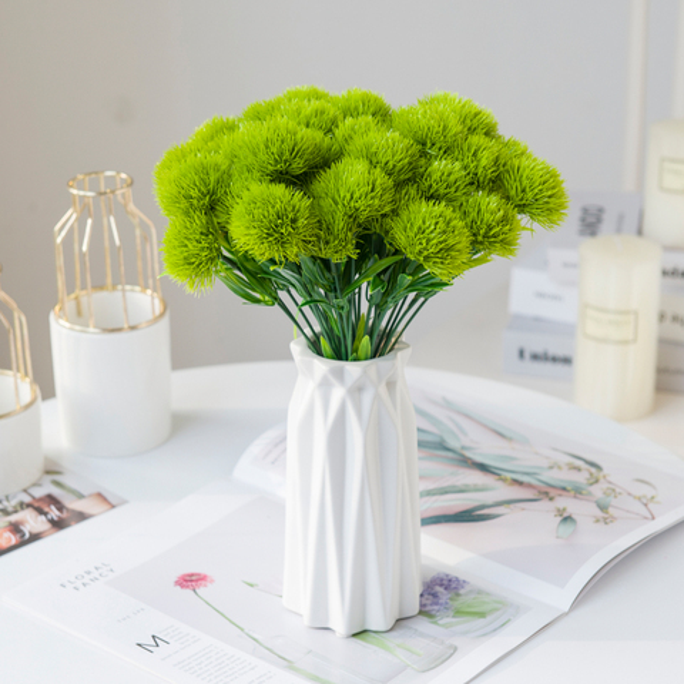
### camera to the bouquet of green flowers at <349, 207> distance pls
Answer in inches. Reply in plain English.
The picture puts the bouquet of green flowers at <349, 207> at a depth of 32.3 inches.

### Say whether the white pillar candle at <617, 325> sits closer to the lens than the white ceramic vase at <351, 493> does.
no

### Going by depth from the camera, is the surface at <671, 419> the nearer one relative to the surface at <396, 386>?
no

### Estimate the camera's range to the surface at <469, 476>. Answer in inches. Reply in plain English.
The camera is separated from the surface at <469, 476> by 44.0 inches.

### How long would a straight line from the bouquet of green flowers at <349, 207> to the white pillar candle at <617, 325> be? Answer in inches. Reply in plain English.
Measured in 3D, the distance from the bouquet of green flowers at <349, 207> to the white pillar candle at <617, 325> is 23.5 inches.

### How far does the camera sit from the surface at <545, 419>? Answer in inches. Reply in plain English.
The depth of the surface at <545, 419> is 48.9 inches.

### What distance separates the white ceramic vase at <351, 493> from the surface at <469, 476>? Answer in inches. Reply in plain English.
The real-world distance between the white ceramic vase at <351, 493> and the surface at <469, 476> is approximately 9.2 inches.

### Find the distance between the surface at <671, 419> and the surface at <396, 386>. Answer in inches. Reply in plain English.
The distance separating the surface at <671, 419> and the surface at <396, 386> is roughly 22.7 inches.

